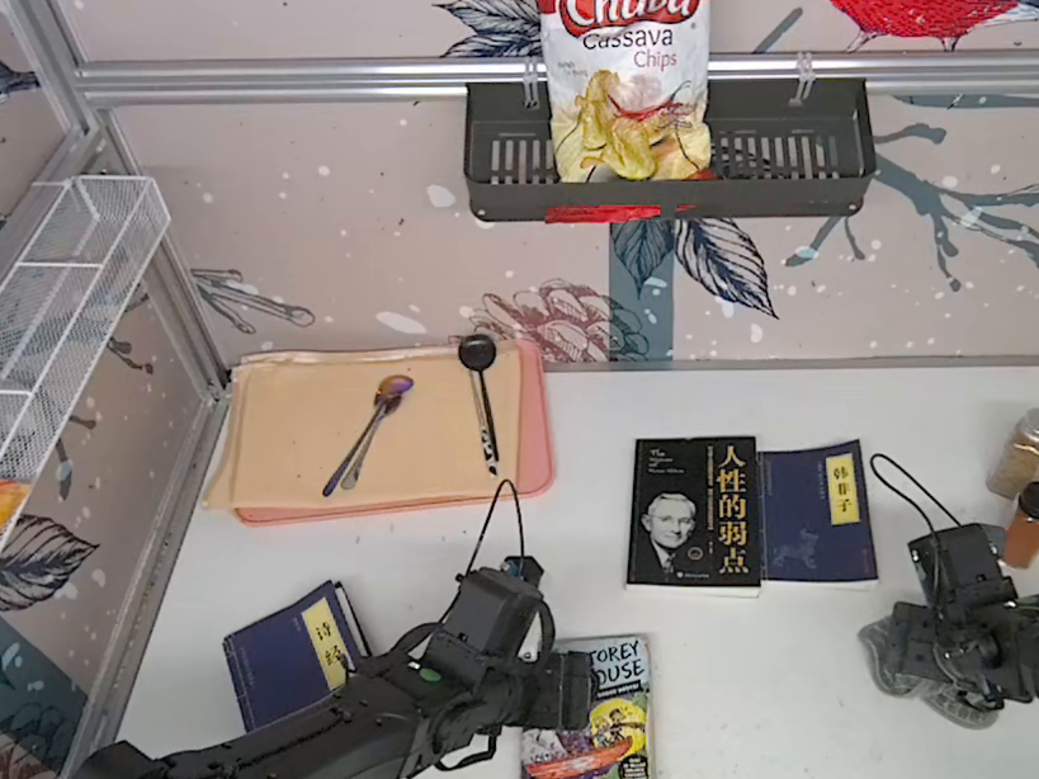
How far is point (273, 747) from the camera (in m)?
0.513
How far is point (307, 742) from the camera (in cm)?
54.0
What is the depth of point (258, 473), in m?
1.115
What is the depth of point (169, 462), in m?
1.197
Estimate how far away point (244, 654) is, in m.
0.942
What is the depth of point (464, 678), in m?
0.694
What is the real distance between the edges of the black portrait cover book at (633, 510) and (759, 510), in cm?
14.4
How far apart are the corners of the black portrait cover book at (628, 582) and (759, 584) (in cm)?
14.3
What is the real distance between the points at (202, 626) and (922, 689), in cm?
74.9
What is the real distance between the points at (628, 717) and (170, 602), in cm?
52.4
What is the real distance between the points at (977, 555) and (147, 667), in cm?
82.3
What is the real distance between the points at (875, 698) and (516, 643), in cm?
41.2
